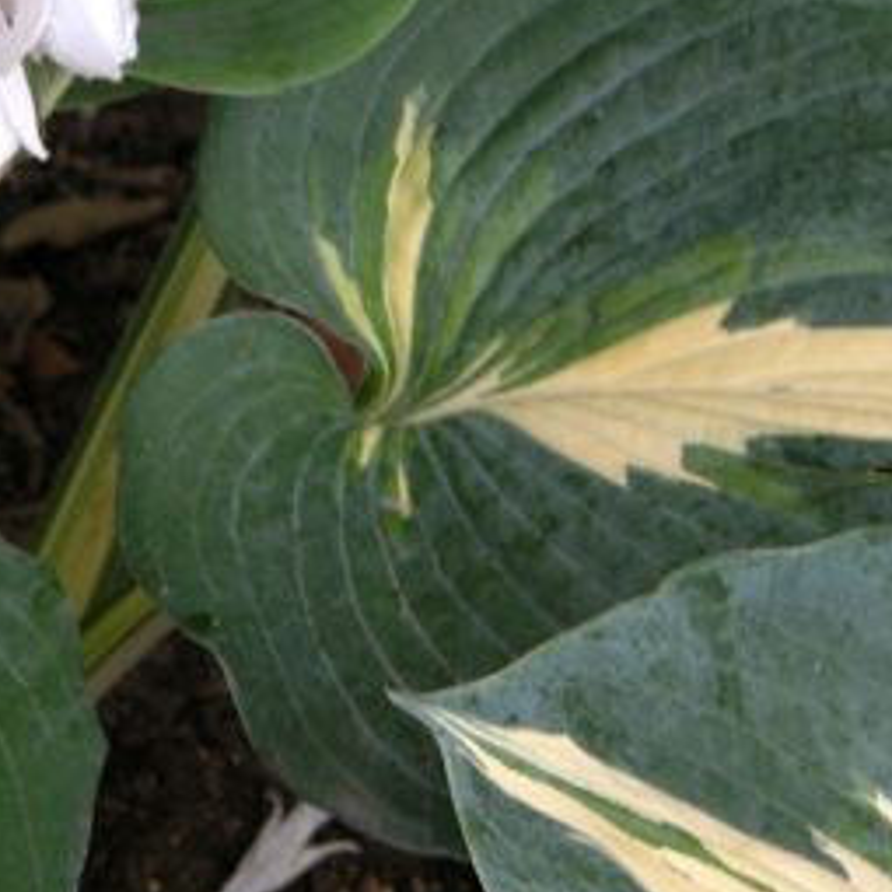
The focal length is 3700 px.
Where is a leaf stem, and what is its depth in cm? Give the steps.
Location: (103, 432)
Endpoints: (61, 585), (197, 215)
Apparent size = sqrt((197 - 61)^2 + (585 - 215)^2) = 394 px
True size ≈ 8.0 cm
Depth = focal length * true size / apparent size = 3700 * 8.0 / 394 = 75.1 cm
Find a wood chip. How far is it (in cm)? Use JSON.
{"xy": [75, 222], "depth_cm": 85.0}
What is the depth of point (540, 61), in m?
0.64
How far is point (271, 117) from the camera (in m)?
0.65
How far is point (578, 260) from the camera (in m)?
0.64
